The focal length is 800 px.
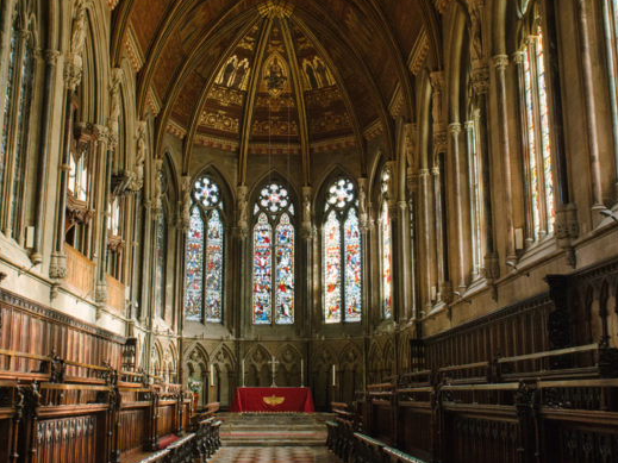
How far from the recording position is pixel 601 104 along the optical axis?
1280 centimetres

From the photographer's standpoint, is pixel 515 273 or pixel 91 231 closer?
pixel 515 273

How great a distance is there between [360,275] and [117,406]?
2321 centimetres

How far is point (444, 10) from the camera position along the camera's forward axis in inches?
876

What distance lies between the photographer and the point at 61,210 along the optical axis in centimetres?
1815

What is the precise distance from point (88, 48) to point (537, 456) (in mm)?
16991

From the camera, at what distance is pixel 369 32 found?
2934 centimetres

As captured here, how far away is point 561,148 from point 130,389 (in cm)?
871

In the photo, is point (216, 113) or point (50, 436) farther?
point (216, 113)

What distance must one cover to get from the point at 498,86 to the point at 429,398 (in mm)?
7478

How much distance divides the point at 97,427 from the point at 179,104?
23291 mm

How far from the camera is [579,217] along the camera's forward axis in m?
13.3

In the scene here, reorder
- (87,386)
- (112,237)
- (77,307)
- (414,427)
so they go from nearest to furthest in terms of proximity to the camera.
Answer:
(87,386) → (414,427) → (77,307) → (112,237)

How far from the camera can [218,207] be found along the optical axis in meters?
34.9

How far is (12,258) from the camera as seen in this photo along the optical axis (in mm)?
14862

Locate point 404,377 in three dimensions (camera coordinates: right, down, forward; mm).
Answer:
(2181, 3346, 18589)

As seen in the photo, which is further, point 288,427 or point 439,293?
point 288,427

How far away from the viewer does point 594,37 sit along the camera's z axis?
1302cm

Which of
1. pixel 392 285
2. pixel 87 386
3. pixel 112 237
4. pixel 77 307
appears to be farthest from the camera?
pixel 392 285

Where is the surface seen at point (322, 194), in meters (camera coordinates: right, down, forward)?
(0.57, -1.64, 35.16)

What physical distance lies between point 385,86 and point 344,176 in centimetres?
553

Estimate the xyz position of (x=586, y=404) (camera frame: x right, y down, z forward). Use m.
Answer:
(3.04, 1.89, 8.93)

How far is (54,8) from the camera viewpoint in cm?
1714
